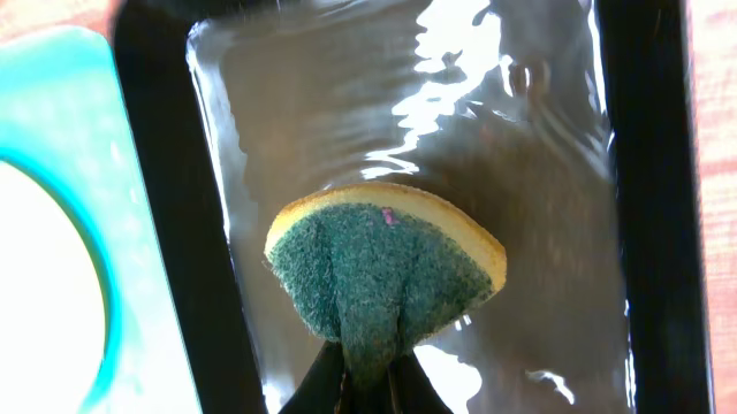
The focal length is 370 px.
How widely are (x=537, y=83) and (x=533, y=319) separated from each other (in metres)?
0.099

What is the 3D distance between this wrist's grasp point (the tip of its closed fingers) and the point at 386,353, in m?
0.019

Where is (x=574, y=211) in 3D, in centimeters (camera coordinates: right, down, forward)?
(8.5, 0.2, 15.2)

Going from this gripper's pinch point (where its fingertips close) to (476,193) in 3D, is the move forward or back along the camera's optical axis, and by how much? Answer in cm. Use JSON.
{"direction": "forward", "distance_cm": 6.5}

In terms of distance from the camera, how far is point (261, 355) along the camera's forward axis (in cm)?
19.5

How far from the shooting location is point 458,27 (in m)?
0.152

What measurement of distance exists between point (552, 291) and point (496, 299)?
23 millimetres

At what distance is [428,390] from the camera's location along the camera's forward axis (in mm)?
61

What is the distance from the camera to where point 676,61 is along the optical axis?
11.3cm

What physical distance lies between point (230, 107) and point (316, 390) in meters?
0.153

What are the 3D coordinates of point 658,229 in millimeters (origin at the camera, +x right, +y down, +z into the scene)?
(104, 8, 131)

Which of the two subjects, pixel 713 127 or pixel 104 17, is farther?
pixel 104 17

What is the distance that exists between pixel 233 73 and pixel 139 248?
0.109 m

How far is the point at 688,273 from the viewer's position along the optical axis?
0.120 meters

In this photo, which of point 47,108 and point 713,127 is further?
point 47,108

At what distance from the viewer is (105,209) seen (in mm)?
204

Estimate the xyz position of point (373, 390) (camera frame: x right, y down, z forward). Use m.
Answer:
(0.002, 0.038, 0.076)

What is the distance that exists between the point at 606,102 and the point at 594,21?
0.031 m

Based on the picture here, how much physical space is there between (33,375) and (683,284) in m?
0.339

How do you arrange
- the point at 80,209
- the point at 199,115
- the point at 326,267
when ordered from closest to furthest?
the point at 326,267
the point at 199,115
the point at 80,209

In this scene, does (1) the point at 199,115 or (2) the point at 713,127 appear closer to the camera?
(2) the point at 713,127

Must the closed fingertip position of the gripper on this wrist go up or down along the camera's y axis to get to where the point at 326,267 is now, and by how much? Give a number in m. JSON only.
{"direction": "up", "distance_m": 0.021}

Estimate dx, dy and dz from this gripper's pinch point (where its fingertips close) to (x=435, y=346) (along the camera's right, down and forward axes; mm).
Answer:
(33, 31, 79)

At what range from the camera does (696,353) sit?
12.3 cm

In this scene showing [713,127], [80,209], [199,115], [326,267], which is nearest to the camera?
[326,267]

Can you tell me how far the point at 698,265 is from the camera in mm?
116

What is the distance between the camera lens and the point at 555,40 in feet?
0.475
